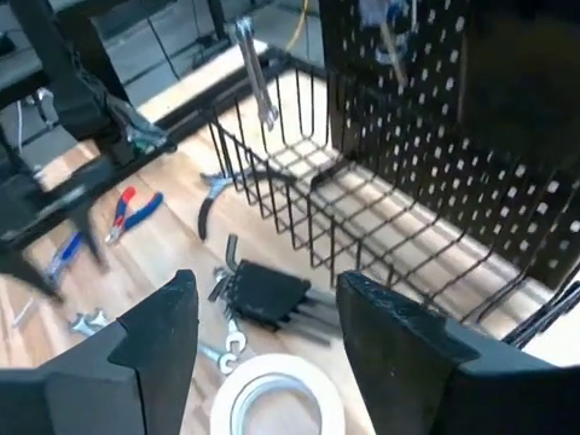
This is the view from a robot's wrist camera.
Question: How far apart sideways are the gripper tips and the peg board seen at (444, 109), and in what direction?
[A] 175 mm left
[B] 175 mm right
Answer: B

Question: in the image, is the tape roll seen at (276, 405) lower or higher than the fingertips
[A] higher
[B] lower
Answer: B

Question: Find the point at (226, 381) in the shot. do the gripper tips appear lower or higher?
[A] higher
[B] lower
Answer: A

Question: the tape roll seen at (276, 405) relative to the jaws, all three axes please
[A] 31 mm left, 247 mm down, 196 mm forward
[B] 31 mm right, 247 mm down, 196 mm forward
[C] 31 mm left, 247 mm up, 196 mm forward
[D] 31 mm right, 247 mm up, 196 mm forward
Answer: B

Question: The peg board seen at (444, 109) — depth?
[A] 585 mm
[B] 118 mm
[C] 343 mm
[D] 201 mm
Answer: C

